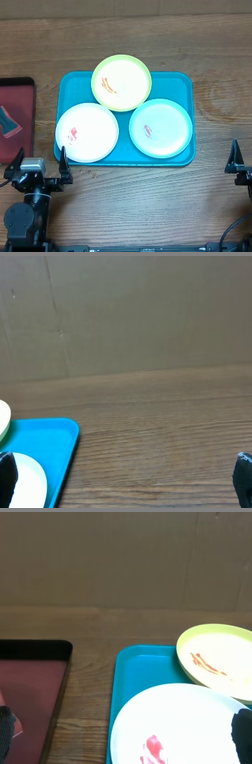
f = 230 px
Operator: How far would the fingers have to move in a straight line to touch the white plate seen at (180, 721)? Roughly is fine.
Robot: 9 in
